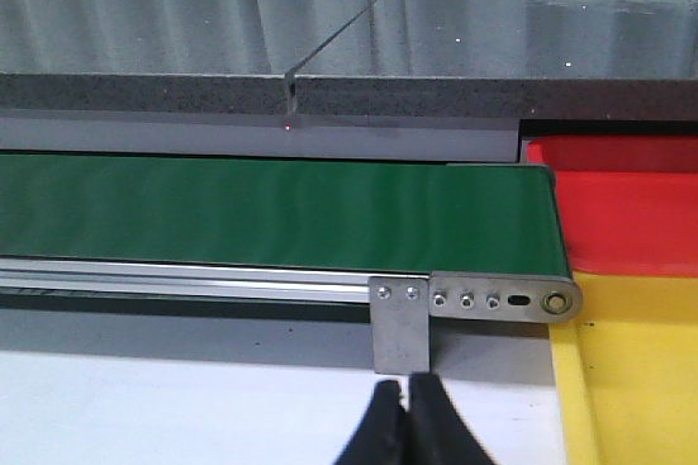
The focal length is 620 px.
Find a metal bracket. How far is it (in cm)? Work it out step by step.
Location: (398, 300)
Opposite edges: (371, 325), (428, 325)
Size in pixels = 428 − 371 = 57 px
Real size ≈ 3.3 cm
Distance from the camera = focal length × real size / size in pixels = 620 × 3.3 / 57 = 35.9 cm
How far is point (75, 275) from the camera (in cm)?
36.3
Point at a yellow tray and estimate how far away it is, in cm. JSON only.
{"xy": [685, 371], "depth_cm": 36.3}
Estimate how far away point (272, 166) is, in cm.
47.2
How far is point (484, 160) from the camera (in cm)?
63.8
